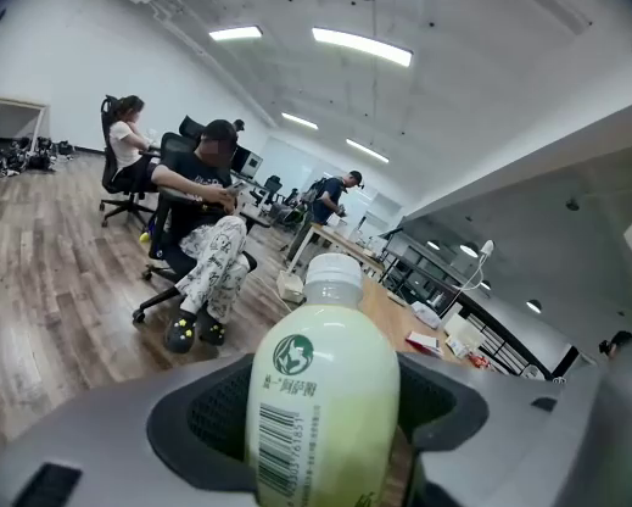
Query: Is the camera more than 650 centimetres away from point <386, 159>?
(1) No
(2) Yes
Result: (1) No
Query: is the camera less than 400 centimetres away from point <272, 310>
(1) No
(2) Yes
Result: (2) Yes
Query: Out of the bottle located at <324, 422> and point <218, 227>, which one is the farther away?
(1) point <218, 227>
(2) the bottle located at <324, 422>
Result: (1) point <218, 227>
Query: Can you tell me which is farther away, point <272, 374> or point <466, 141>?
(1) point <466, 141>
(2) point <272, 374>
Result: (1) point <466, 141>
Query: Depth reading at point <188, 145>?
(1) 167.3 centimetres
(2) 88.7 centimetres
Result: (2) 88.7 centimetres
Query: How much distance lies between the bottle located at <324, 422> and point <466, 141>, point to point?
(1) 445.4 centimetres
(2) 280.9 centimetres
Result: (1) 445.4 centimetres
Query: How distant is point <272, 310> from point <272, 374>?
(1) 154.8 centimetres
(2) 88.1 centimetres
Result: (1) 154.8 centimetres
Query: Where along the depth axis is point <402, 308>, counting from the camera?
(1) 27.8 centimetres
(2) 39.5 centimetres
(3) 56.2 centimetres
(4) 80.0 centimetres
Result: (4) 80.0 centimetres
